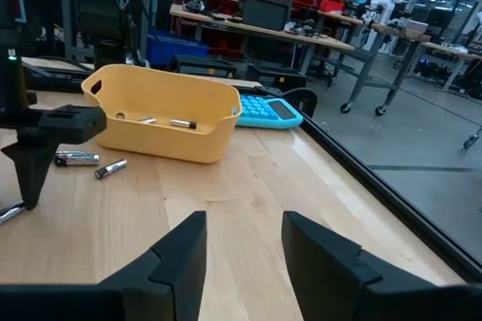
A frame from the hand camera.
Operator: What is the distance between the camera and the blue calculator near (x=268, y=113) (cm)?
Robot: The z-distance from the camera to the blue calculator near (x=268, y=113) is 56.9 cm.
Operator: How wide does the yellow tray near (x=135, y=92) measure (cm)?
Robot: Width-wise, the yellow tray near (x=135, y=92) comes in at 19.2 cm.
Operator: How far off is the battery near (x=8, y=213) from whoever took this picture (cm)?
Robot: The battery near (x=8, y=213) has a depth from the camera of 27.7 cm.
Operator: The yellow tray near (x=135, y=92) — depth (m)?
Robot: The yellow tray near (x=135, y=92) has a depth from the camera of 0.490 m.
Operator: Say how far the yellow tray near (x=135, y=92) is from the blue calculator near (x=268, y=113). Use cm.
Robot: In the real scene, the yellow tray near (x=135, y=92) and the blue calculator near (x=268, y=113) are separated by 24.3 cm, point to point.
